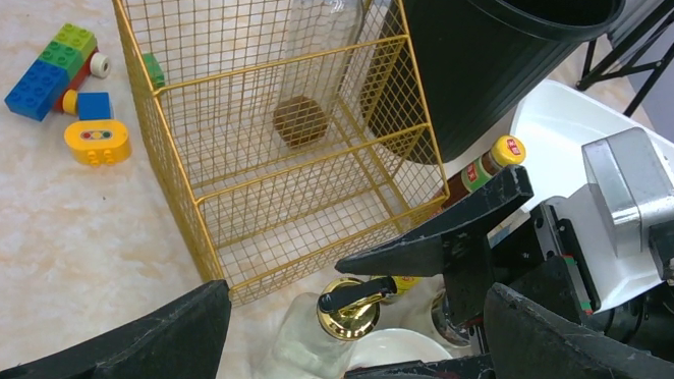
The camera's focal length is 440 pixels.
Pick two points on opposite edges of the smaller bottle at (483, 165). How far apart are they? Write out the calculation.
Real span ≈ 9.1 cm
Endpoints: (449, 187), (521, 143)
Apparent span = √((521 - 449)² + (187 - 143)²) = 84 px
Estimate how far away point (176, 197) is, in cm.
44.2
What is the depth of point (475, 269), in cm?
26.7
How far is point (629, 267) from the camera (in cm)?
18.8
